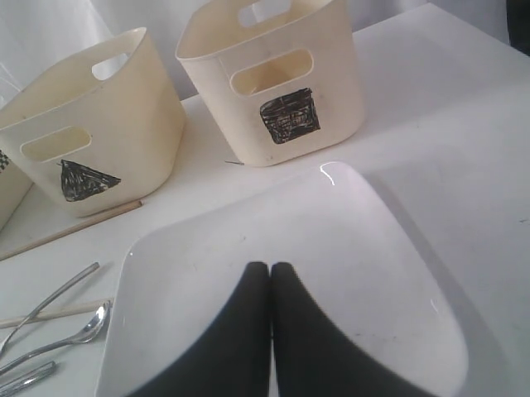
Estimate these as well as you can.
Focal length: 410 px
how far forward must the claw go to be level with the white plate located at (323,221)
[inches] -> I'd say 9.1 inches.
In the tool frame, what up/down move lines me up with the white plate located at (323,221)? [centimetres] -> Move 8.8 centimetres down.
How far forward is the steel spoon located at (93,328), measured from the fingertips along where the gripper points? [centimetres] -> About 20.0 centimetres, forward only.
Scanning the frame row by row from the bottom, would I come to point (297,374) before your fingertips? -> Yes.
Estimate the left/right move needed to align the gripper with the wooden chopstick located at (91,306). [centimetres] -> 16.5 centimetres left, roughly.
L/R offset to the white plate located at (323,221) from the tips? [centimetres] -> 5.5 centimetres right, approximately.
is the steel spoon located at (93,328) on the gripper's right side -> No
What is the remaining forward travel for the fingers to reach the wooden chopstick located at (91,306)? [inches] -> Roughly 9.1 inches ahead of the tips.
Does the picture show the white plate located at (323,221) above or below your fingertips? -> In the picture, the white plate located at (323,221) is above the fingertips.
